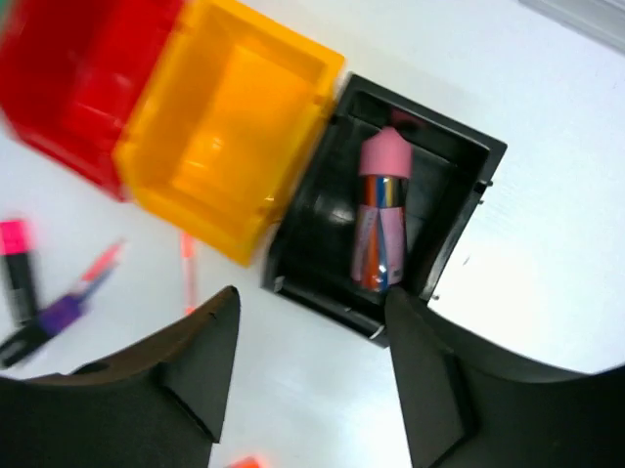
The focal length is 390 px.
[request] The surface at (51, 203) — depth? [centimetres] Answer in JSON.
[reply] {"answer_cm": 37.7}
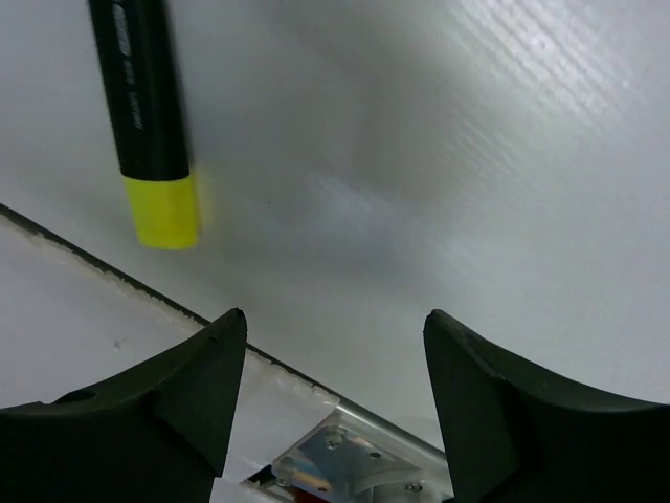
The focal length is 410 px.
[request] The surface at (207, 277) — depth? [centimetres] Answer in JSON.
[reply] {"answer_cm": 20.0}
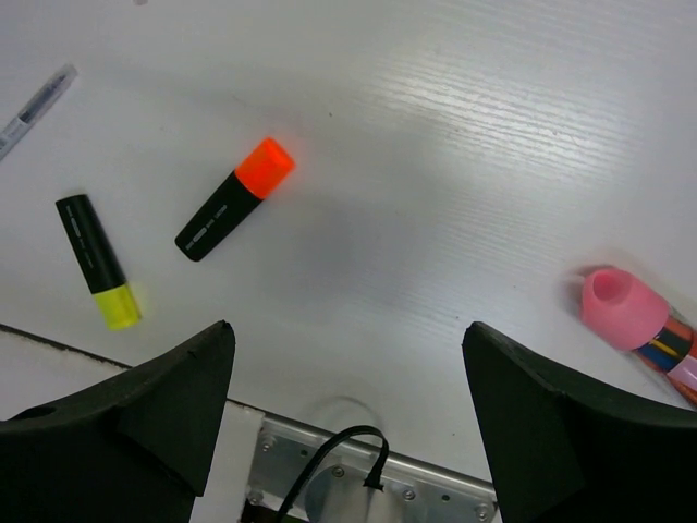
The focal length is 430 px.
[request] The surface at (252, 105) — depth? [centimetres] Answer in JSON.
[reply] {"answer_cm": 27.8}
